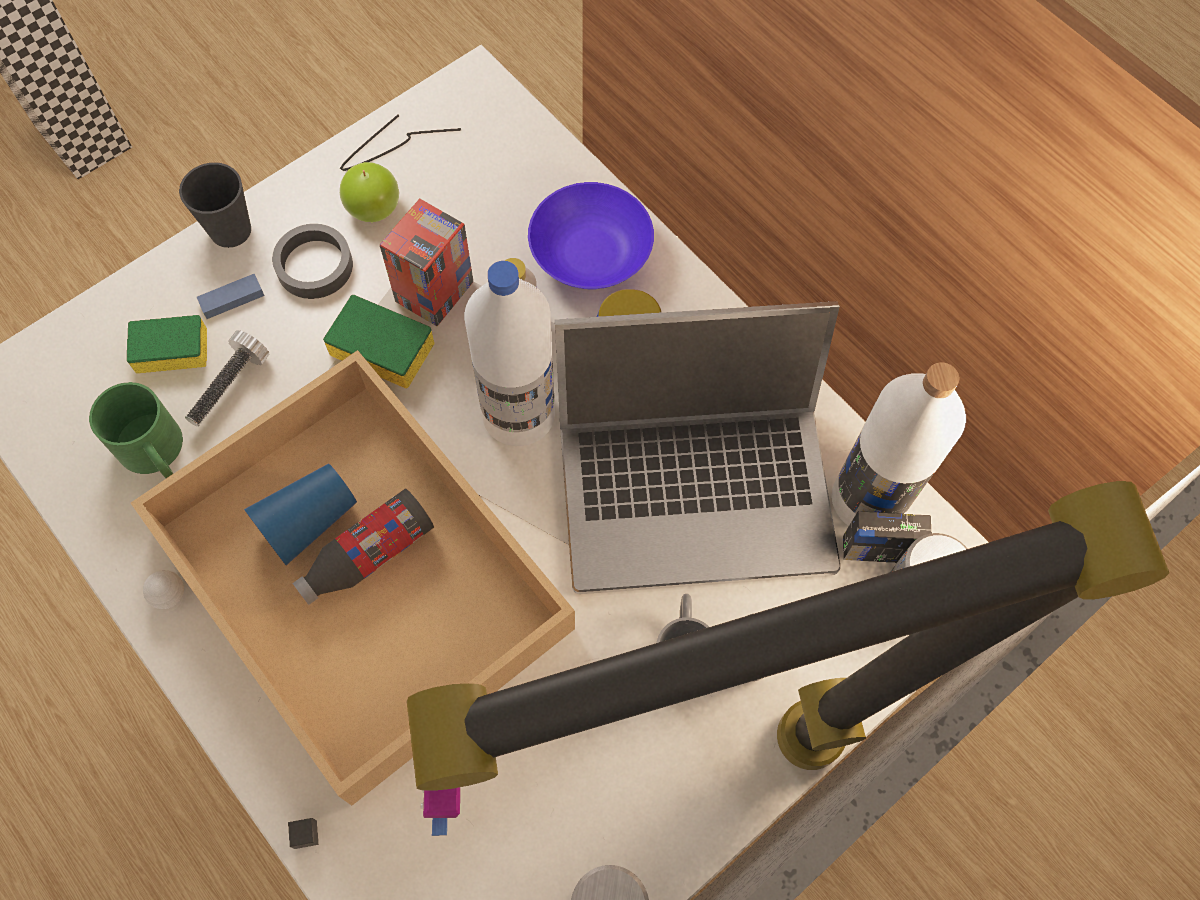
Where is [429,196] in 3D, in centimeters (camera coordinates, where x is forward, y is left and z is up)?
(155.1, 22.3, 33.2)

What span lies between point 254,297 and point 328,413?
0.193m

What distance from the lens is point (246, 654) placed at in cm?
122.7

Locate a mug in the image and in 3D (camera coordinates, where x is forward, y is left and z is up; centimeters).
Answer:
(130, 421), at (141.0, 55.8, 3.4)

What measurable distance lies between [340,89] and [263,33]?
0.785 feet

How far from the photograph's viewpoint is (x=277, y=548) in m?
1.283

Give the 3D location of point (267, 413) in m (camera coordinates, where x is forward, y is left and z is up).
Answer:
(1.338, 0.375, 0.041)

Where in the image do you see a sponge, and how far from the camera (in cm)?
(167, 344), 142.0 cm

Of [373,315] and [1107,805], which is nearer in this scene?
[373,315]

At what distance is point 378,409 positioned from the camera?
4.663 ft

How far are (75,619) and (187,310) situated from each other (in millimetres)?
868

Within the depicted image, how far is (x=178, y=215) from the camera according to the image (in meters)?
2.424

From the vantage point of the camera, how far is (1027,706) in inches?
80.50

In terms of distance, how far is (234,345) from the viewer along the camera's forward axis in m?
1.426

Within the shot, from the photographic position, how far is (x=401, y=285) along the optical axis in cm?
142.8

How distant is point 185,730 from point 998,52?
1630 millimetres

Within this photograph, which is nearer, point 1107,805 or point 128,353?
point 128,353

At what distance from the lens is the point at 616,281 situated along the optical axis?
147.3 centimetres

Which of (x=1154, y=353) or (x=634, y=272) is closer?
(x=1154, y=353)
